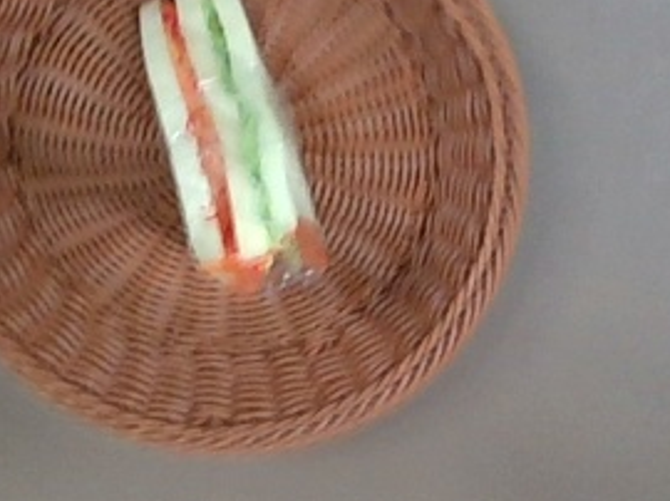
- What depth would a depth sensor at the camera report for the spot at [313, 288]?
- About 50.8 centimetres
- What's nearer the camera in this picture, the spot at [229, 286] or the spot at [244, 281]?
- The spot at [244, 281]
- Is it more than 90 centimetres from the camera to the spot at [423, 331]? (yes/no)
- No
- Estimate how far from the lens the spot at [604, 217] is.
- About 51.1 centimetres
